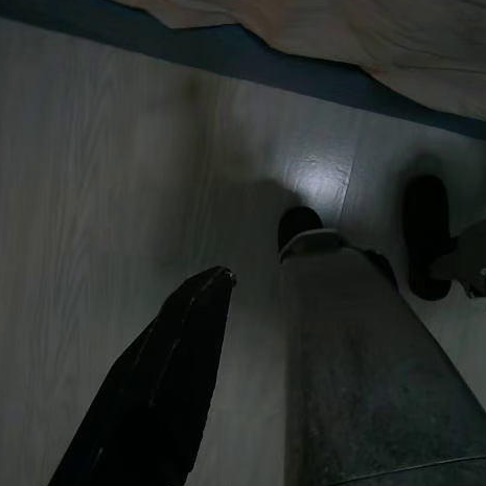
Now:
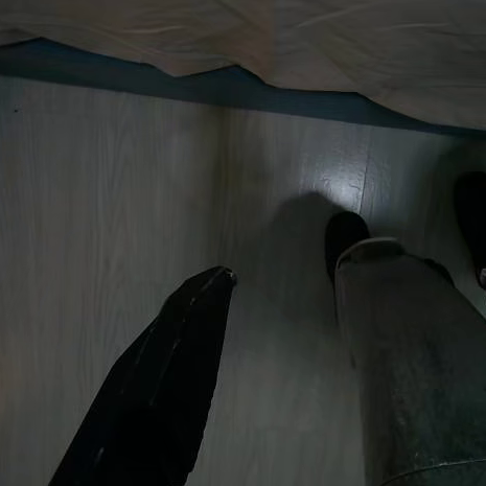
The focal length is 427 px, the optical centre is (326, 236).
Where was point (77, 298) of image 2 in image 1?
[37, 261]
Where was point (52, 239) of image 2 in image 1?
[13, 196]
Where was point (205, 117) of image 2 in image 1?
[193, 83]
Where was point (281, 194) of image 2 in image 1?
[266, 173]
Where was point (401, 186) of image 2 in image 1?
[389, 176]
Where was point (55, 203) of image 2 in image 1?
[20, 157]
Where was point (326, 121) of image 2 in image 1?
[319, 102]
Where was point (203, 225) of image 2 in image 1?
[180, 196]
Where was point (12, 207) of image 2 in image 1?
out of view
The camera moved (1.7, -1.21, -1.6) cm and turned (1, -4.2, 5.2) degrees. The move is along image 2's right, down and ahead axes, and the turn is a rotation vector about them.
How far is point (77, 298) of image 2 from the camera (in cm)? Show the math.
Match in image 1: (37, 261)
Lens distortion: small
With the camera's turn undone = (37, 261) rotated by (-1, 4.2, -5.2) degrees = (84, 291)
Shift in x = 84 - 77 = 7 px, too small to triangulate
Depth by eye: about 61.7 cm
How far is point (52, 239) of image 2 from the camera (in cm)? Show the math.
Match in image 1: (13, 196)
Lens distortion: small
With the camera's turn undone = (13, 196) rotated by (-1, 4.2, -5.2) degrees = (57, 231)
Shift in y = 231 - 239 = -8 px, too small to triangulate
Depth by eye: about 60.4 cm
